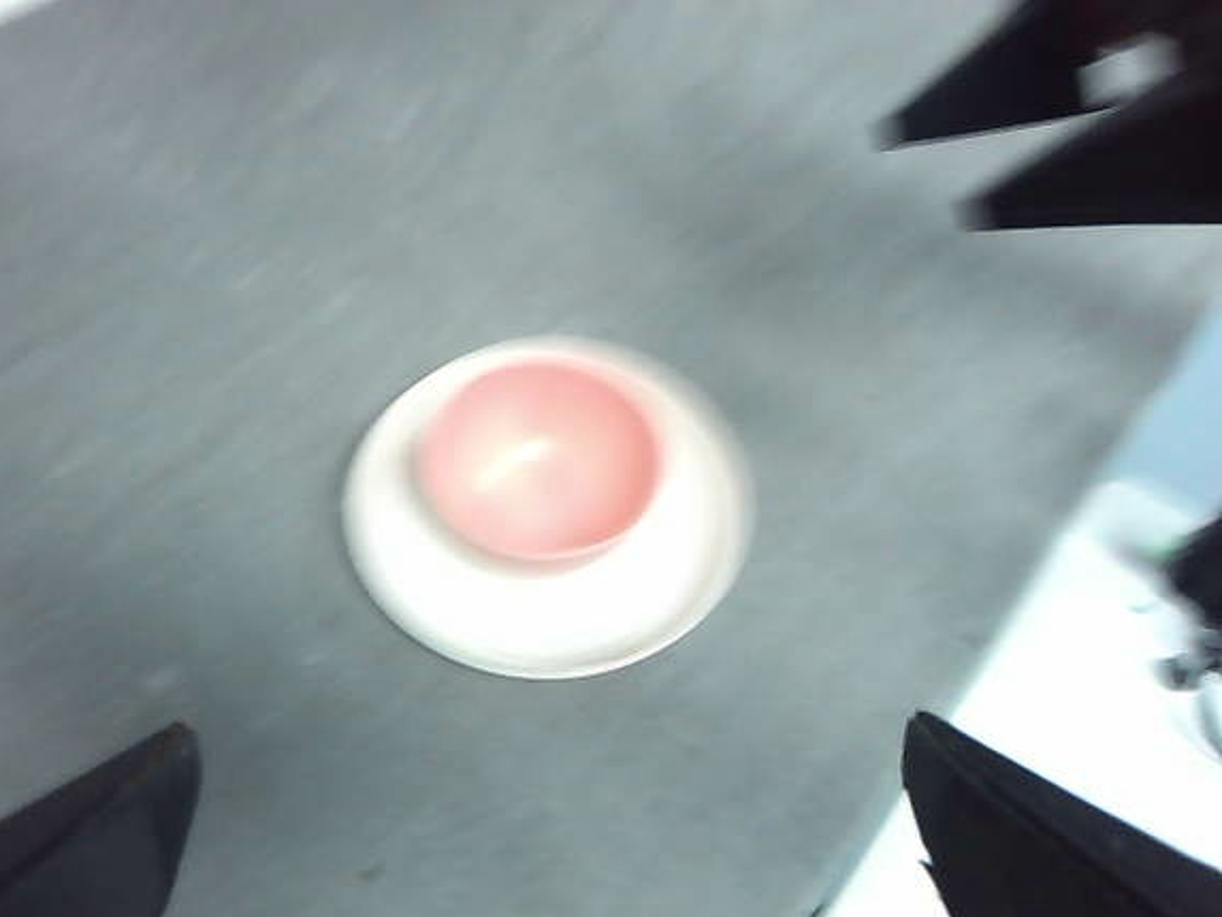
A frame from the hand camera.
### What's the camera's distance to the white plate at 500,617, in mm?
Approximately 480 mm

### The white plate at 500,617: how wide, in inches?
Approximately 8.6 in

